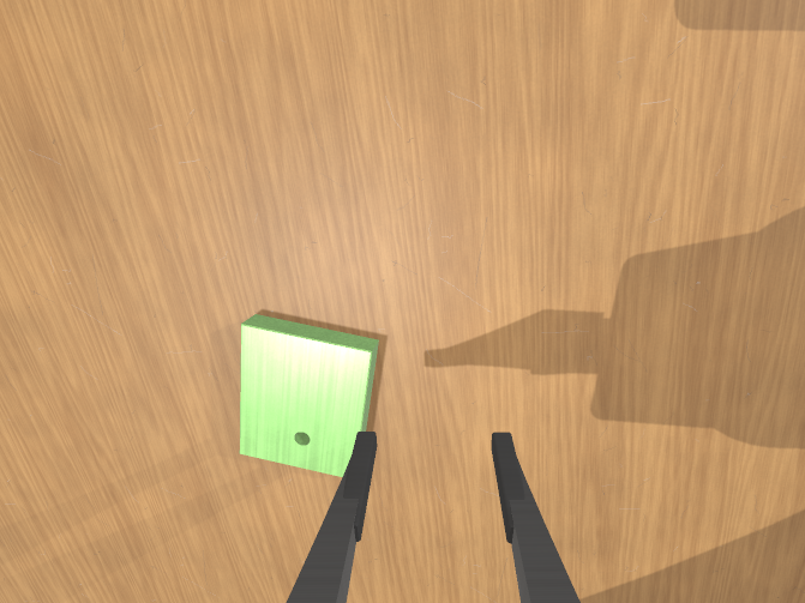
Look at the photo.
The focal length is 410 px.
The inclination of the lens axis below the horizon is 69°.
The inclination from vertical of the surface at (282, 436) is 90°.
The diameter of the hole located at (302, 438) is 0.3 in.
